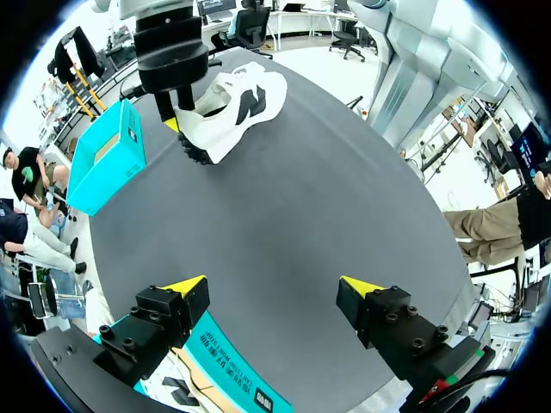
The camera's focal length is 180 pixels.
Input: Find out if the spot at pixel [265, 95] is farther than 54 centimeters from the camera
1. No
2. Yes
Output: 1
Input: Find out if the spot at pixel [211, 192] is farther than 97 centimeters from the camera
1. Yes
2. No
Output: 2
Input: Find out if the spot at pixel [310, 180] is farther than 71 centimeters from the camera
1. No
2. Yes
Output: 1
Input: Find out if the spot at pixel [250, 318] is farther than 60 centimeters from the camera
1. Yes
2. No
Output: 2
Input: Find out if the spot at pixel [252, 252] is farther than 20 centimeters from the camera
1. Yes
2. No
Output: 1
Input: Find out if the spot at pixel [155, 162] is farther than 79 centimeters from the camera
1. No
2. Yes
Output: 1
